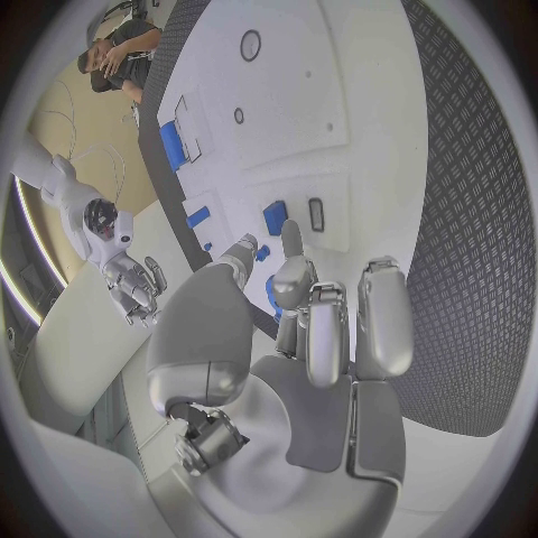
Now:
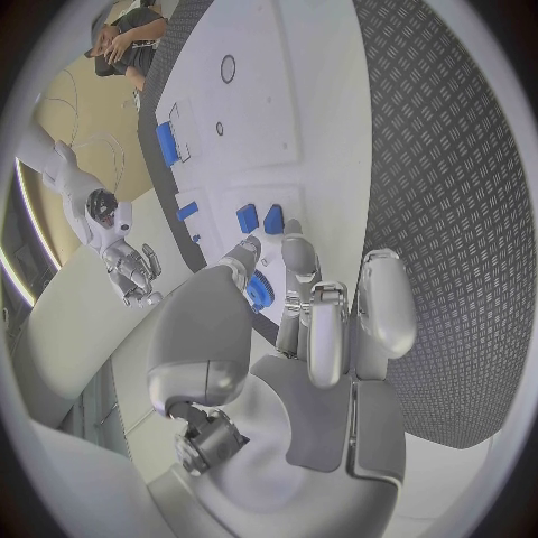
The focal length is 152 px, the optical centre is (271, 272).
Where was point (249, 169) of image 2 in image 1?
[278, 159]
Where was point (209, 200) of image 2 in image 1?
[223, 202]
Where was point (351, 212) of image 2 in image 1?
[405, 204]
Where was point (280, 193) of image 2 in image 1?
[320, 184]
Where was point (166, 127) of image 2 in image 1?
[171, 126]
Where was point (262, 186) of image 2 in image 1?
[296, 178]
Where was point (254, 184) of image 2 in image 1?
[285, 176]
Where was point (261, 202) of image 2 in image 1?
[293, 197]
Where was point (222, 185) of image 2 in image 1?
[241, 182]
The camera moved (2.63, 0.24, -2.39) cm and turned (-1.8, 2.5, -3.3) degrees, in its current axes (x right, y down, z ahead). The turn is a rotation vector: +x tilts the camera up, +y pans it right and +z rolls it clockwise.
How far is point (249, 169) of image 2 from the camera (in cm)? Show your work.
Match in image 1: (278, 159)
Lens distortion: too large to triangulate
Estimated depth ≈ 13.2 cm
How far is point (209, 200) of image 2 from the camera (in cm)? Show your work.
Match in image 1: (223, 202)
Lens distortion: too large to triangulate
Estimated depth ≈ 21.3 cm
